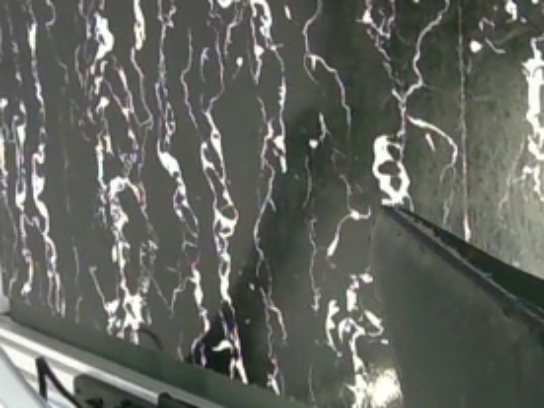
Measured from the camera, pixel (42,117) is 78 cm away.
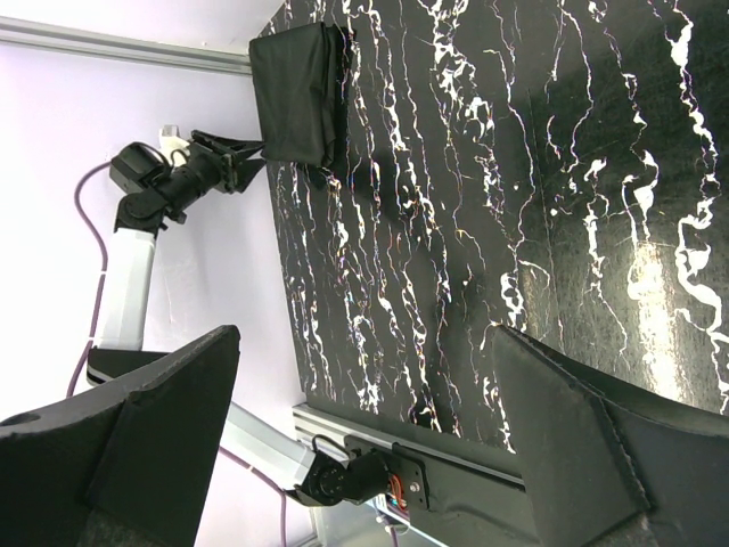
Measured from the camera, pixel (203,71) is 88 cm away.
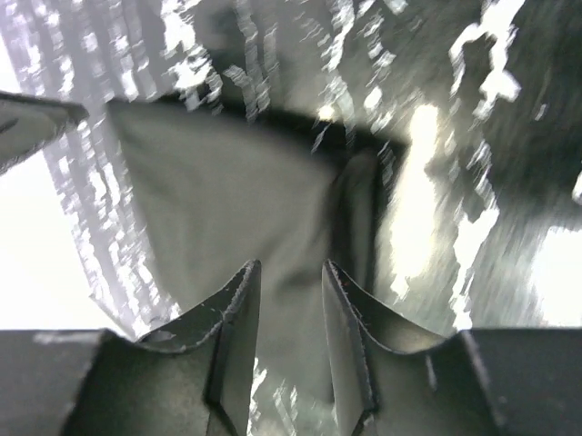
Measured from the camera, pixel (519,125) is 14 cm away.
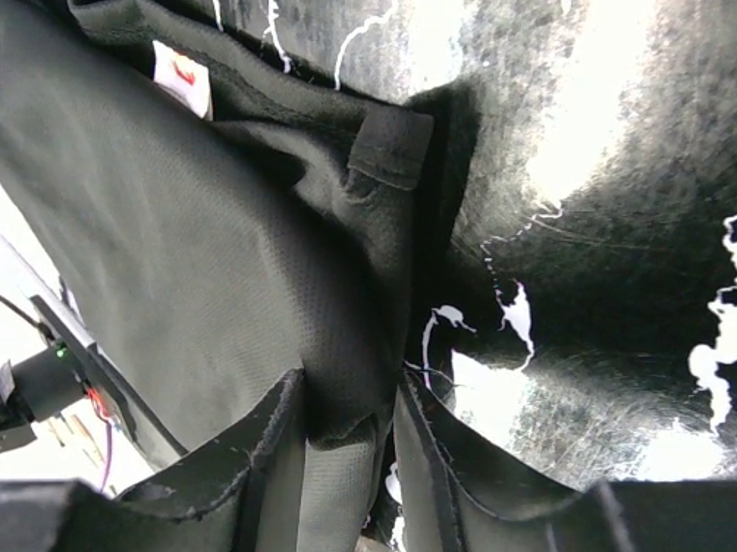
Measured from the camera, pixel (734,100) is 8 cm away.
